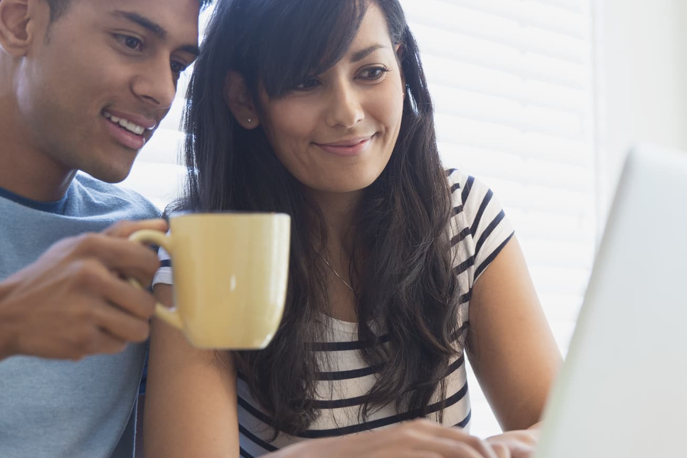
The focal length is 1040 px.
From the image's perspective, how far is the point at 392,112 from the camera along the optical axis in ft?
5.08

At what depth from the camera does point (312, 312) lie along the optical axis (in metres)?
1.52

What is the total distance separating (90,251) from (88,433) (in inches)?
22.5

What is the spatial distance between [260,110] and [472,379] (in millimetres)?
1442

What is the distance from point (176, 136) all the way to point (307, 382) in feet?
2.36

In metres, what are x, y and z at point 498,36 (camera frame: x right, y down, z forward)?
(0.40, -0.50, 2.67)

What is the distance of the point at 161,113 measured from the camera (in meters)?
1.47

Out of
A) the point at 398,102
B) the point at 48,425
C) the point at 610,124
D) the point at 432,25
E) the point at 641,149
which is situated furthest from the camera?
the point at 610,124

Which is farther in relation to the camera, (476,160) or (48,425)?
(476,160)

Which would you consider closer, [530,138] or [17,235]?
[17,235]

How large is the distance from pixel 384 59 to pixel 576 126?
150 centimetres

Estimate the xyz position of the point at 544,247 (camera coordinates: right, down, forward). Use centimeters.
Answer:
(53, 5, 273)

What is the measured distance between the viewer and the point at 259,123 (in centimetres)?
160

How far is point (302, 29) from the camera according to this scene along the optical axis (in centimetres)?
147

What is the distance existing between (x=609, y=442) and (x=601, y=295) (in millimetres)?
114

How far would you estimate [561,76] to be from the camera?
285 cm

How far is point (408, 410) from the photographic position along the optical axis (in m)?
1.51

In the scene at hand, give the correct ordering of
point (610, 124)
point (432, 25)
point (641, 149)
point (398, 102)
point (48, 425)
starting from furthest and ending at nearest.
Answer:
point (610, 124), point (432, 25), point (398, 102), point (48, 425), point (641, 149)

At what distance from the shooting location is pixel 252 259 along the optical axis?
2.62 ft

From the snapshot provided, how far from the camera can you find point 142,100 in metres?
1.43

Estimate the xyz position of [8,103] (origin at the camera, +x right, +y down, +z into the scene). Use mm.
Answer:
(-445, -167, 1424)

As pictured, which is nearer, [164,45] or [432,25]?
[164,45]

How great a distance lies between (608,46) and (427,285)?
1.72 meters
